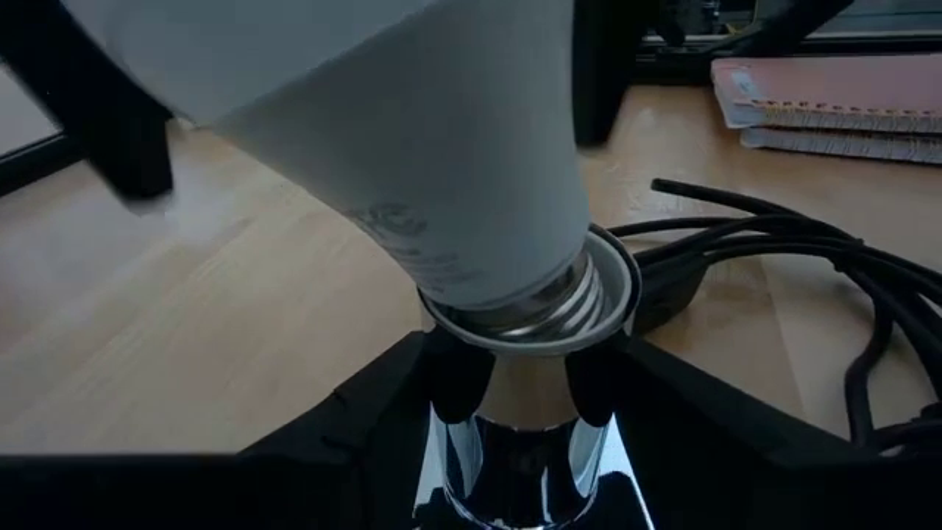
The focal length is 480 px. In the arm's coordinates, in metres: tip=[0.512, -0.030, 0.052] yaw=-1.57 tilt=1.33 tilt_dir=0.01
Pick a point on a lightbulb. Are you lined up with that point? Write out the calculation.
Lightbulb: pixel (398, 147)
Spot straight below the gripper: (517, 480)
Error right in the image ≈ -0.016 m
Error up in the image ≈ -0.028 m, after correcting for the viewing angle (in raw pixels, the point is above the landing spot)
Image right, in the arm's axes = (cos(yaw), sin(yaw)) = (cos(-1.57), sin(-1.57)) = (0.001, -1.000)
Image up, in the arm's axes = (-sin(yaw), cos(yaw)) = (1.000, 0.001)
Move = error right * image right + error up * image up = -0.016 * (0.001, -1.000) + (-0.028) * (1.000, 0.001) = (-0.028, 0.016) m
Target = tip + move = (0.512, -0.030) + (-0.028, 0.016) = (0.484, -0.014) m
Distance to move = sqrt((-0.028)^2 + 0.016^2) = 0.032 m
Lined up (within 0.02 m)? 0.032 >= 0.02, so no
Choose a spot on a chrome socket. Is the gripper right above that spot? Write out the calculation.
Chrome socket: pixel (514, 451)
Spot straight below the gripper: (517, 480)
Error right in the image ≈ -0.002 m
Error up in the image ≈ -0.020 m, after correcting for the viewing angle (in raw pixels, the point is above the landing spot)
Image right, in the arm's axes = (cos(yaw), sin(yaw)) = (cos(-1.57), sin(-1.57)) = (0.001, -1.000)
Image up, in the arm's axes = (-sin(yaw), cos(yaw)) = (1.000, 0.001)
Move = error right * image right + error up * image up = -0.002 * (0.001, -1.000) + (-0.020) * (1.000, 0.001) = (-0.020, 0.002) m
Target = tip + move = (0.512, -0.030) + (-0.020, 0.002) = (0.492, -0.028) m
Distance to move = sqrt((-0.020)^2 + 0.002^2) = 0.02010 m
Lined up (within 0.02 m)? 0.02010 >= 0.02, so no
